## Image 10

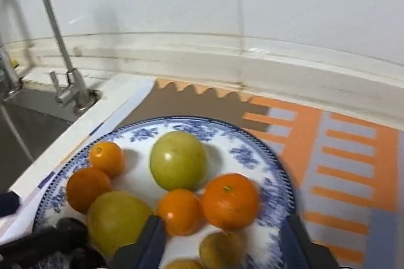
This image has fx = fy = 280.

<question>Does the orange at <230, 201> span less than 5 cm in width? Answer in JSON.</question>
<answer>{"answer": true}</answer>
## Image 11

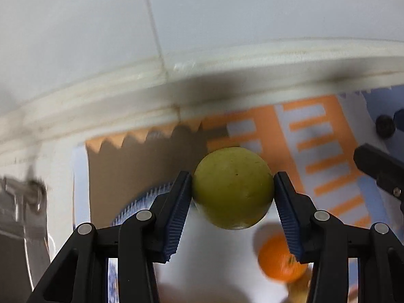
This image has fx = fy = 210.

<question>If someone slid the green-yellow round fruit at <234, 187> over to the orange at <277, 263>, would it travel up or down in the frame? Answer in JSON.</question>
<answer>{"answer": "down"}</answer>
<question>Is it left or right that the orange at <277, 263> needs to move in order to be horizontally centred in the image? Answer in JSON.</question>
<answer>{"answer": "left"}</answer>
